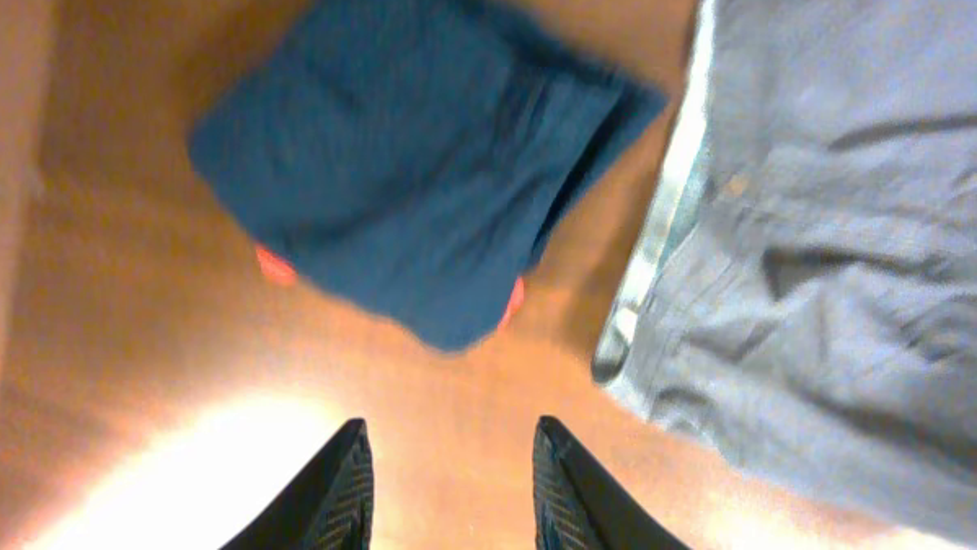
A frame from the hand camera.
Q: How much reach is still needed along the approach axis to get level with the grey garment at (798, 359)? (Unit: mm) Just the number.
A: 249
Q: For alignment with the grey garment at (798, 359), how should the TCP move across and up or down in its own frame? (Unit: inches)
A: right 10.1, down 6.7
